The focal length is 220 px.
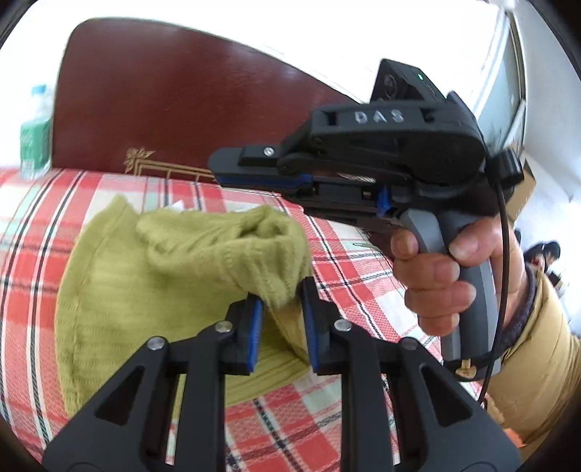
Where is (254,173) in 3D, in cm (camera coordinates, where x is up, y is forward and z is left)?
(3.0, 11.5, 1.5)

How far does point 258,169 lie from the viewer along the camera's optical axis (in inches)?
4.55

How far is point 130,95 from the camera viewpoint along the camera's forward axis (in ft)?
0.77

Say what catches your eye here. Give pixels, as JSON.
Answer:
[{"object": "olive-green ribbed knit sweater", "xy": [153, 276]}]

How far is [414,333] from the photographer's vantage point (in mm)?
282

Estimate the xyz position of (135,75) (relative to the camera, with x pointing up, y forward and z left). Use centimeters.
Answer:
(22.8, 21.5, 21.6)

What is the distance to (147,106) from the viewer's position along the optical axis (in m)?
0.26

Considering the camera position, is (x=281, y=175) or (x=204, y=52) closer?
(x=281, y=175)

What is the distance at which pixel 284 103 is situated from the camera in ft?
1.14

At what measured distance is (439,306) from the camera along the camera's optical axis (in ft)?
0.33

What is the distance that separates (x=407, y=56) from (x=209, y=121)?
51.1 cm

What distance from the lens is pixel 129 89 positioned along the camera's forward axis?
0.23 metres

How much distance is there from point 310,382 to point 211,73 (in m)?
0.41

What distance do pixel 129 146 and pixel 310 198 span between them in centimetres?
32.8

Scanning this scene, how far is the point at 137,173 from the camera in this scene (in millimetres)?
314

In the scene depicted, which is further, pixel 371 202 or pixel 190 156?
pixel 190 156

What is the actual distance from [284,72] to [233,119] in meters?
0.12
